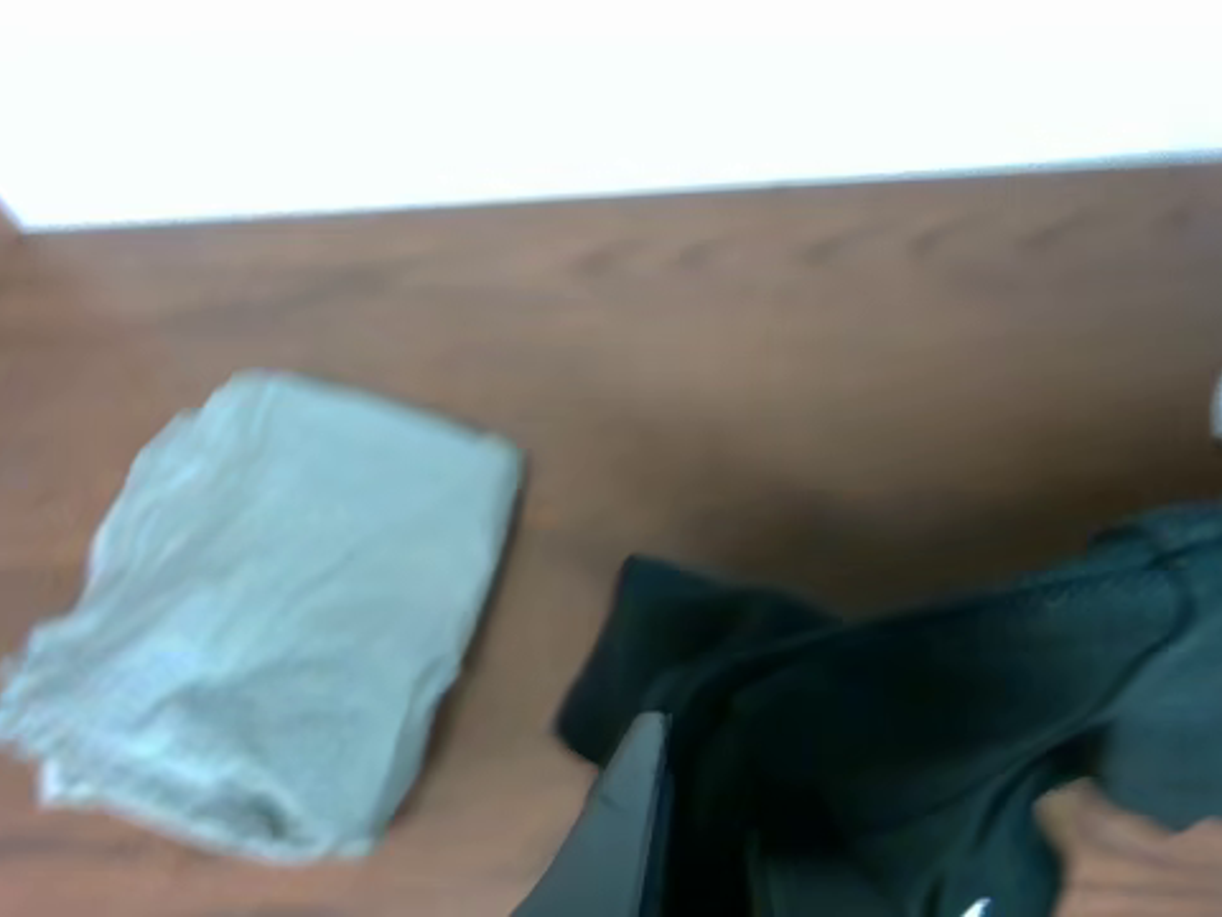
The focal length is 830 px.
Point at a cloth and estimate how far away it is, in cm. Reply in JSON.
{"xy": [217, 704], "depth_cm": 43.1}
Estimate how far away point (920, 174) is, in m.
0.781
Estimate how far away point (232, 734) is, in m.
0.413
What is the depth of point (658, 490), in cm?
60.0
